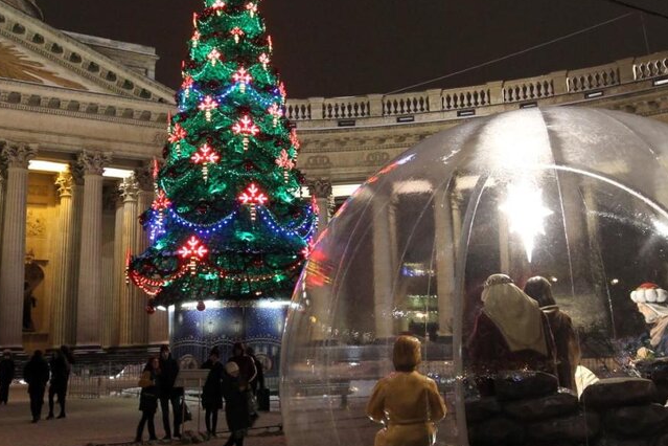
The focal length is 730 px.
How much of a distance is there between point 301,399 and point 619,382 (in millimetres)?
2182

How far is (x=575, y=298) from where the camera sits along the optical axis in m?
3.98

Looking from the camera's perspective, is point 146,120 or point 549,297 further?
point 146,120

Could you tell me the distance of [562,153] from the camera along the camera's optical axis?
4.53m

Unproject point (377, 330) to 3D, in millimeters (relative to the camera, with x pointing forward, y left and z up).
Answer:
(4705, -282, -685)

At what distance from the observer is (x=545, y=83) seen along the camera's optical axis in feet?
94.9

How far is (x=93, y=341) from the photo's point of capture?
1106 inches

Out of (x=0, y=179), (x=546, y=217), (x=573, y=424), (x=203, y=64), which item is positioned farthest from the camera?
(x=0, y=179)

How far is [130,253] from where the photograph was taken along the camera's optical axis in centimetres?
2654

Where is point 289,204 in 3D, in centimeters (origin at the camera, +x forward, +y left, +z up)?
(1835, 114, 47)

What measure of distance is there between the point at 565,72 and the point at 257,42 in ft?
47.2

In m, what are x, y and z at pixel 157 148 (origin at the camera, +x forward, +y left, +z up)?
(31.18, 7.61, 3.23)

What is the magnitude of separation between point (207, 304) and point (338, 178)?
12.5 metres

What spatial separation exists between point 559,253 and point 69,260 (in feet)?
92.6

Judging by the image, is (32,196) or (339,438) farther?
(32,196)

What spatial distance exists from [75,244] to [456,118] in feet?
53.3

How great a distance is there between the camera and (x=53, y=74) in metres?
29.9

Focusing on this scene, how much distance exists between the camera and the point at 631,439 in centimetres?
360

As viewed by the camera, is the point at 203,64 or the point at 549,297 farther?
the point at 203,64

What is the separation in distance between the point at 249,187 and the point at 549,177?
45.7 feet

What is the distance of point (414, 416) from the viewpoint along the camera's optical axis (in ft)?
13.8

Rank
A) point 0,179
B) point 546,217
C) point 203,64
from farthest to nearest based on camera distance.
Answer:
point 0,179 → point 203,64 → point 546,217

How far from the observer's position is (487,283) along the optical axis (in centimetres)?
407
